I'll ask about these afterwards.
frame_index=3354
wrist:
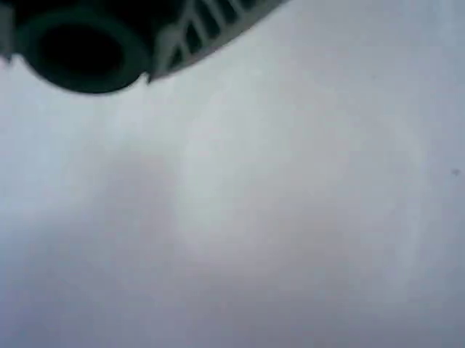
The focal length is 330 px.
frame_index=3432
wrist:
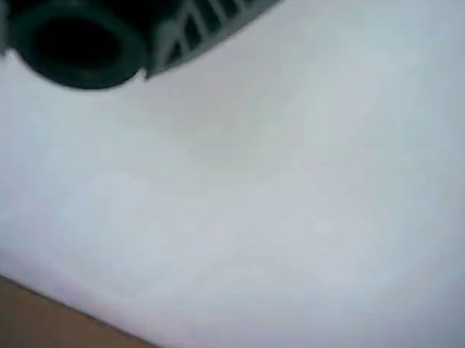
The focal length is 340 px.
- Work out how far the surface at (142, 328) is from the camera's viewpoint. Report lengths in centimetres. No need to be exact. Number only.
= 21
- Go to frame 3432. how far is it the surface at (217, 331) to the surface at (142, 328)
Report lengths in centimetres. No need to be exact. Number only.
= 5
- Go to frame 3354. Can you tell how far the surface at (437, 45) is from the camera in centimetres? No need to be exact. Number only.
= 15
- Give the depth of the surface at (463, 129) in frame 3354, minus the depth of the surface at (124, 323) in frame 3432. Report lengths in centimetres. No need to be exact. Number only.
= -5
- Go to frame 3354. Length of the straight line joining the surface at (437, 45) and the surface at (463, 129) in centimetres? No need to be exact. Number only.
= 4
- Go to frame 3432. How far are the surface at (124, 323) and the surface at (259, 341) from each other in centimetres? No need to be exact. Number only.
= 8
